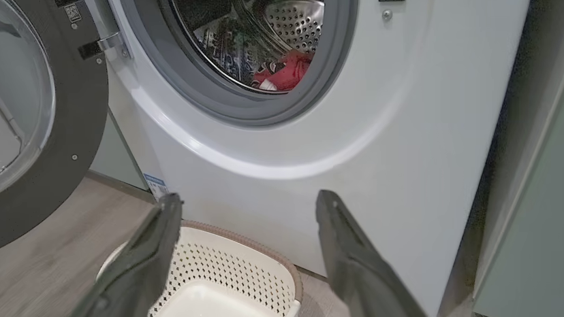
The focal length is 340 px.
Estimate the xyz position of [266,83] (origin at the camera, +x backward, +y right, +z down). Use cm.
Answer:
(-56.1, -2.6, -12.6)

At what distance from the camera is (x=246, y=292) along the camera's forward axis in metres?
0.592

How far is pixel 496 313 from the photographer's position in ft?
1.486

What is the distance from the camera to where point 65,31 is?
0.418m

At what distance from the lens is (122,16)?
1.495 ft

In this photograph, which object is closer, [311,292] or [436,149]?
[436,149]

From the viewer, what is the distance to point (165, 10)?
0.486 meters

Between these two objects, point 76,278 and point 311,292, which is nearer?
point 311,292

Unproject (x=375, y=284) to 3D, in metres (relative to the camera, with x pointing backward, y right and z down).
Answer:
(-0.076, 0.020, 0.027)

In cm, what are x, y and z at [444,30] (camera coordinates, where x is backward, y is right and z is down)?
(-27.3, 12.8, -10.1)

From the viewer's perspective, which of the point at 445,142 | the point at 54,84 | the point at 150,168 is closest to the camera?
the point at 445,142

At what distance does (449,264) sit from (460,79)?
0.251 metres

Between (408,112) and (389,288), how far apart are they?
283mm

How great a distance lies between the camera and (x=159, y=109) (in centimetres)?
55.0

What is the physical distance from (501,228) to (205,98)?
399 millimetres

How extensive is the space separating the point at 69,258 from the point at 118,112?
0.410 metres

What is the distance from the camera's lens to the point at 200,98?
0.491 metres

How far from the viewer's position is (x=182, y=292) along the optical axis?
61.4 cm

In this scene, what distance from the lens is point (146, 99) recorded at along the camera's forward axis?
1.786 ft

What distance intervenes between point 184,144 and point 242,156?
108 mm

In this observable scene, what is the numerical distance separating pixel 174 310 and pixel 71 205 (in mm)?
534

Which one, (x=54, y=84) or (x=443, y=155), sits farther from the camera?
(x=54, y=84)

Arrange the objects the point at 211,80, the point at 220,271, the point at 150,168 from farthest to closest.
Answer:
the point at 150,168
the point at 220,271
the point at 211,80
